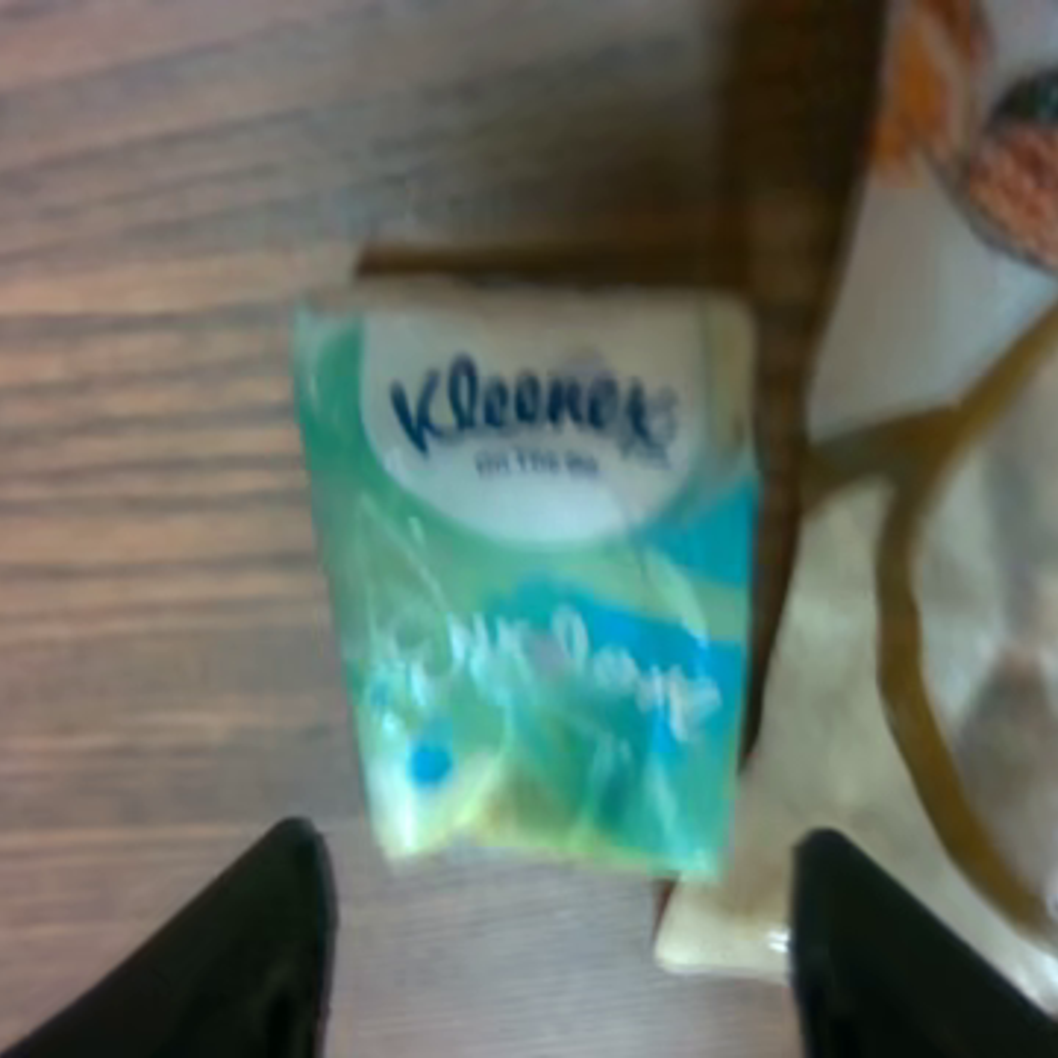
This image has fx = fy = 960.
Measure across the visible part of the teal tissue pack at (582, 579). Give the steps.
Actual span ≈ 4.9 cm
Edges: (326, 569), (746, 586)
Span in pixels = sqrt((746 - 326)^2 + (586 - 569)^2) = 420 px
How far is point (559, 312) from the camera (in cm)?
10.0
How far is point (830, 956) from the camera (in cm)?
8.2
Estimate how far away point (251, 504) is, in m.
0.137
